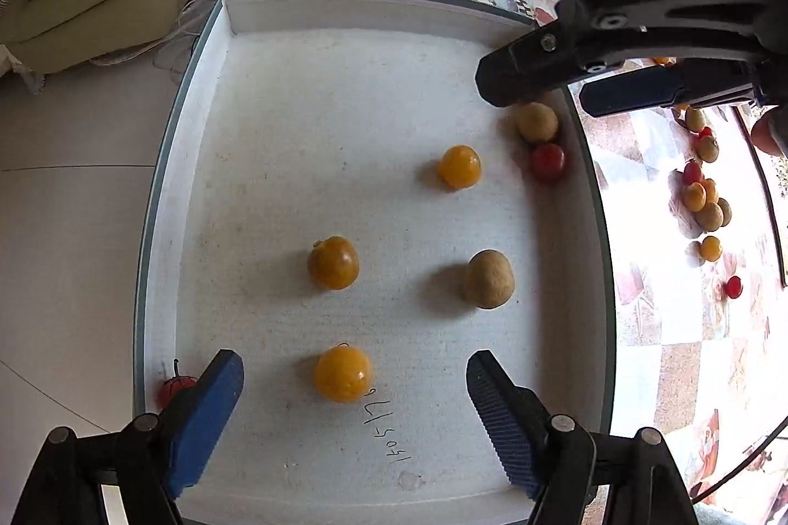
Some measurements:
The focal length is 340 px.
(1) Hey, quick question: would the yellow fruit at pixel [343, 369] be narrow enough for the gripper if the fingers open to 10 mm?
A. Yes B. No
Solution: B
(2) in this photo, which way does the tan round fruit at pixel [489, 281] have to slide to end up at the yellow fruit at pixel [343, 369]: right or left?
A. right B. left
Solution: B
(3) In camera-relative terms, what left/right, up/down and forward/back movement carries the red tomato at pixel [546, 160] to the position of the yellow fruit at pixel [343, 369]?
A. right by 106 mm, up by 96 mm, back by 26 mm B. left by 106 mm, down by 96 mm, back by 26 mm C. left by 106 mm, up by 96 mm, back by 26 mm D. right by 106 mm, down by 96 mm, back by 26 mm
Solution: B
